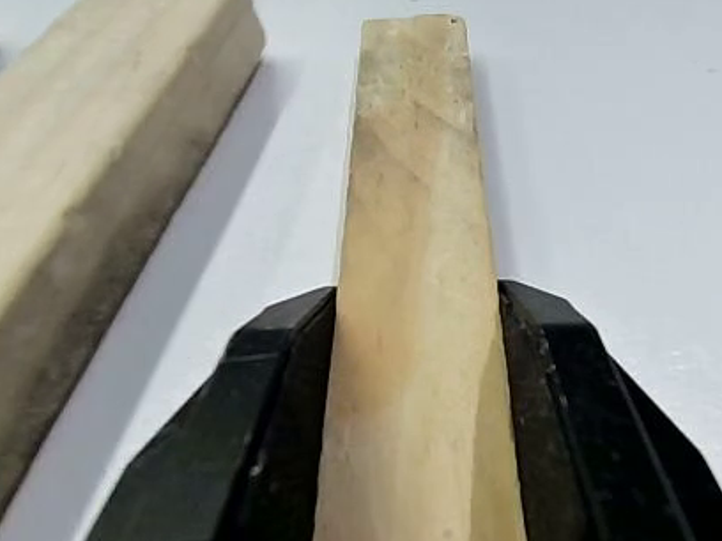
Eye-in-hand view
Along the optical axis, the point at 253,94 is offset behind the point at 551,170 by 2.9 cm.
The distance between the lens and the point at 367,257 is 10.3 cm.
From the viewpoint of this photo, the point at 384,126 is 12.4 cm away.
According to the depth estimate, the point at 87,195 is 11.2 cm from the camera.
